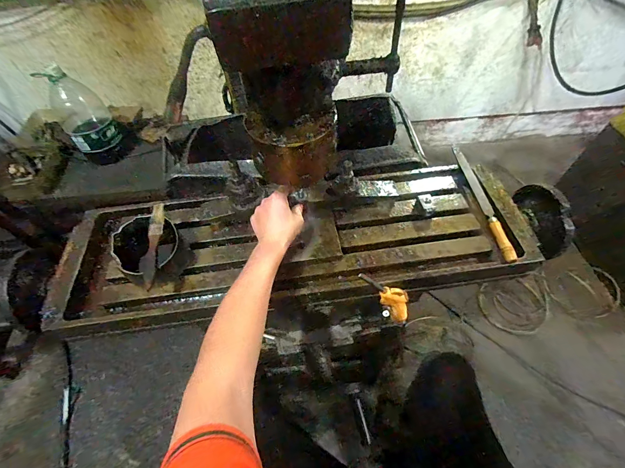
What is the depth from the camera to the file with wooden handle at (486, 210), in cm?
58.1
